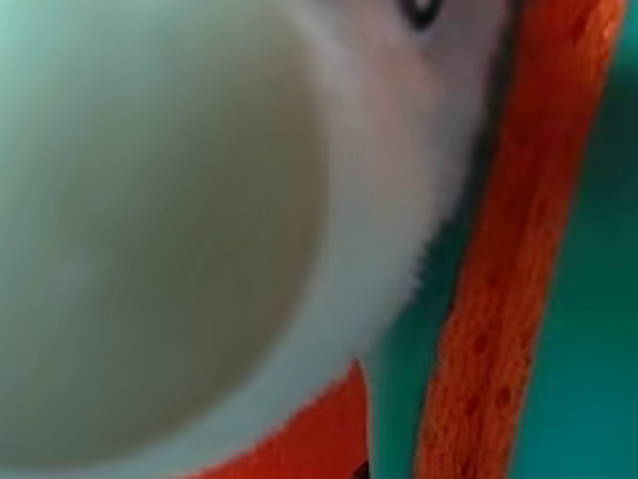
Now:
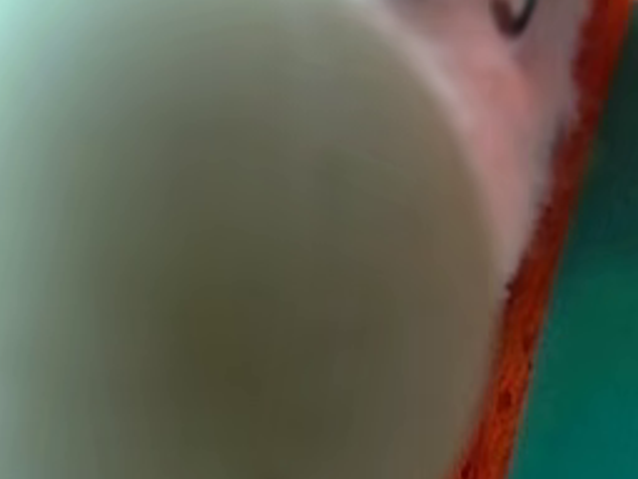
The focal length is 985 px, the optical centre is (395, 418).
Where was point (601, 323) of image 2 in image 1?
moved
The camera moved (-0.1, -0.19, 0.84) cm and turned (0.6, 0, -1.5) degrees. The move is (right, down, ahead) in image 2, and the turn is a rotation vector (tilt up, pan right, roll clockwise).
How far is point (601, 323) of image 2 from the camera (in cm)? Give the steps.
Match in image 1: it moved, so can't triangulate
Depth by eye ≈ 7.2 cm
